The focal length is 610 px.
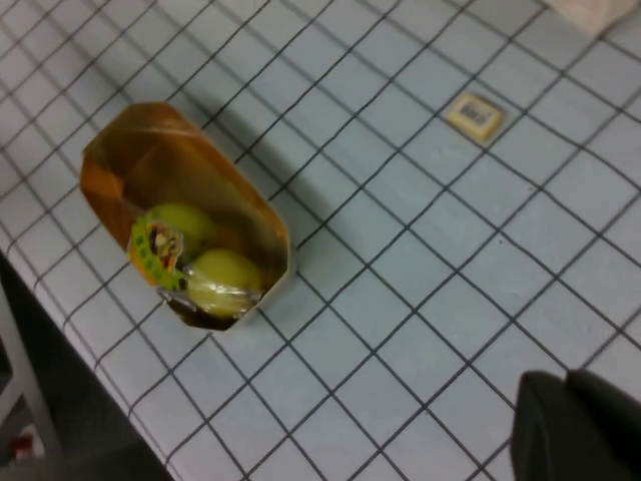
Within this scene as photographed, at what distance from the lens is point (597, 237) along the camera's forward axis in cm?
41.0

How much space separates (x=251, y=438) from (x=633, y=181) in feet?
1.036

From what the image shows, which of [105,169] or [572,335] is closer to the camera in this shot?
[572,335]

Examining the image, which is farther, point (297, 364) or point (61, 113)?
point (61, 113)

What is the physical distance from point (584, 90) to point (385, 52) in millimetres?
155

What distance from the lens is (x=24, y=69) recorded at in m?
0.591

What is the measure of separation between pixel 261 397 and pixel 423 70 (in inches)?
11.01

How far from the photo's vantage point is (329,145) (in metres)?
0.481

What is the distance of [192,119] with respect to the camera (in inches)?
20.69

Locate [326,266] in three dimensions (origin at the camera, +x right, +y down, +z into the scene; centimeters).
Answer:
(0.6, 0.9, 45.2)

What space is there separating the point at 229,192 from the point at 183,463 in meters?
0.198

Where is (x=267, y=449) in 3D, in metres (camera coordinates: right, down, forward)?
(-0.035, 0.136, 0.422)

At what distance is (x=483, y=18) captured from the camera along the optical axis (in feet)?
1.587

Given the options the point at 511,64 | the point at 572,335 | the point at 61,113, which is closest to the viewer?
the point at 572,335

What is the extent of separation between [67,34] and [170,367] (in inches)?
13.83

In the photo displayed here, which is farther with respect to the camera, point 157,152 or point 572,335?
point 157,152

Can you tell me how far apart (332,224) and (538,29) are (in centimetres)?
21.8

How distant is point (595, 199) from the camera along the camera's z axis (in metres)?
0.418

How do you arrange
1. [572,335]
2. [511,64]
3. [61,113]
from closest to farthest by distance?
1. [572,335]
2. [511,64]
3. [61,113]

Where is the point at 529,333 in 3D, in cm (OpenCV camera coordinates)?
(13.8, 5.2, 40.1)

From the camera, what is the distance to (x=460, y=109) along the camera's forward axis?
46.1cm

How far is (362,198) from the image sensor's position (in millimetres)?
460

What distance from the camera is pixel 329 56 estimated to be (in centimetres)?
51.0
